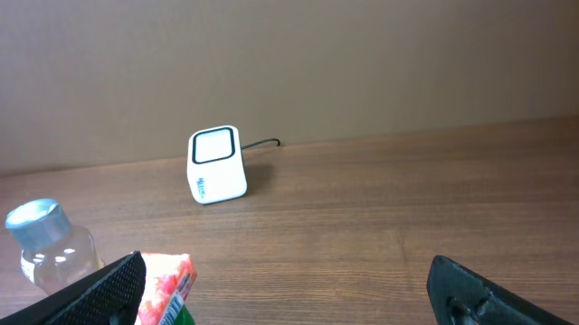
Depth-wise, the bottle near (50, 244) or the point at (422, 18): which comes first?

the bottle near (50, 244)

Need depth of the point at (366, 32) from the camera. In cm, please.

~51.9 cm

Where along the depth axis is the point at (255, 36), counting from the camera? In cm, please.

~54.0 cm

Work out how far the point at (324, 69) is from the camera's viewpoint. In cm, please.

~55.6 cm

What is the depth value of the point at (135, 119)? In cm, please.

~64.3 cm

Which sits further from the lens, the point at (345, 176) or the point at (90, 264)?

the point at (345, 176)

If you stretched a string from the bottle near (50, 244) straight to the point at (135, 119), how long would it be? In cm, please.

~49.5 cm

